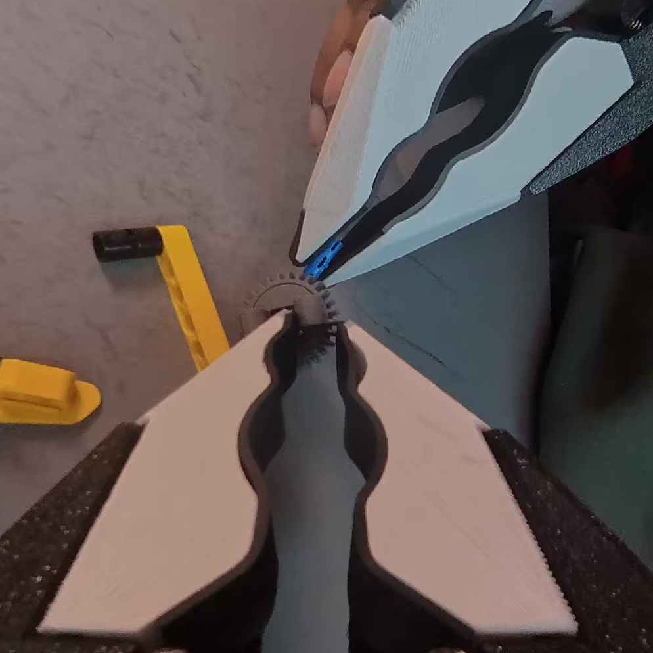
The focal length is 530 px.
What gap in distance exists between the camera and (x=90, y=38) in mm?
161

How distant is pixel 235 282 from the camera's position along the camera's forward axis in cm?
16.3

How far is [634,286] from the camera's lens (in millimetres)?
268

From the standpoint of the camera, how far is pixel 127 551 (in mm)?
70

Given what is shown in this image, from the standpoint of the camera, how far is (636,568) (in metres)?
0.07

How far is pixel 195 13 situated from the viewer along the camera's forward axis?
0.19 m

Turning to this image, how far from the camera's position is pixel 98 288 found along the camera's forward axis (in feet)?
0.45

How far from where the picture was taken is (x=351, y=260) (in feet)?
0.52

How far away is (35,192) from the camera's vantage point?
0.14 m

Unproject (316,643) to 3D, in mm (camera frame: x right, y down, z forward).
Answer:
(-3, 89, 138)
